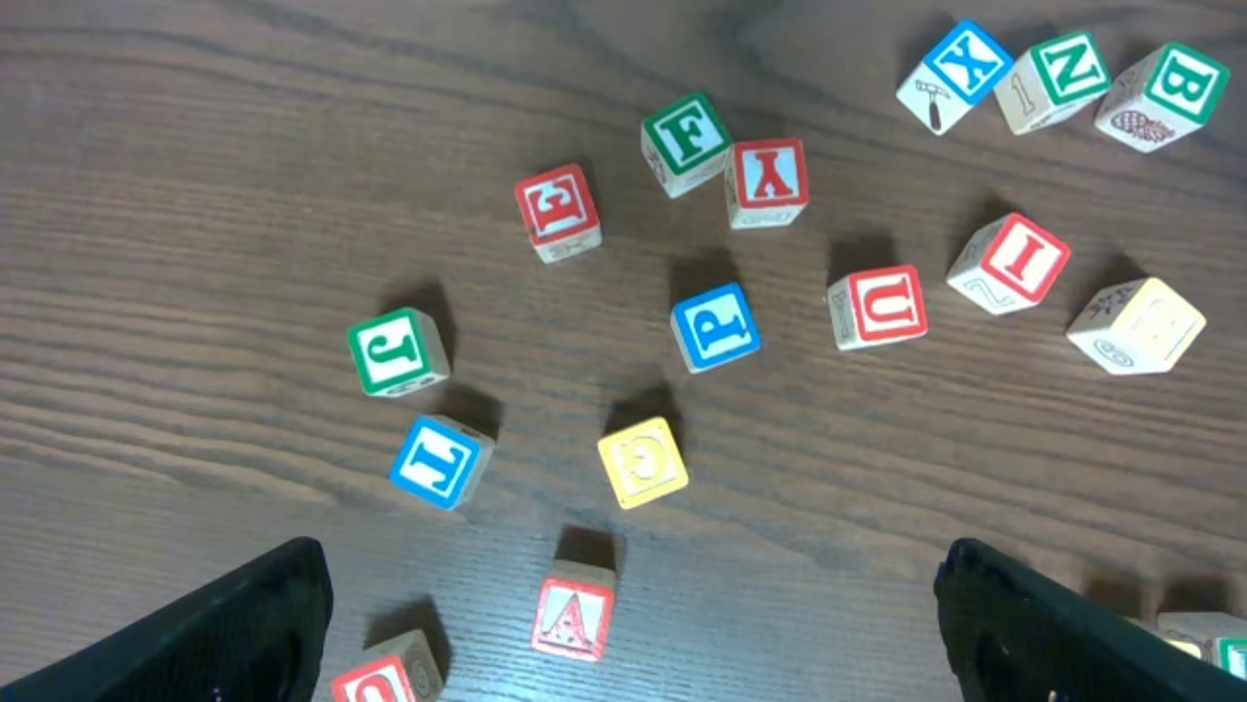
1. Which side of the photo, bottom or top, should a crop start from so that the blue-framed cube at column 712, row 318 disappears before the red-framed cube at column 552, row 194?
bottom
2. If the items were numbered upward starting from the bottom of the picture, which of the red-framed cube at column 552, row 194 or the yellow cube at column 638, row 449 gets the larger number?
the red-framed cube
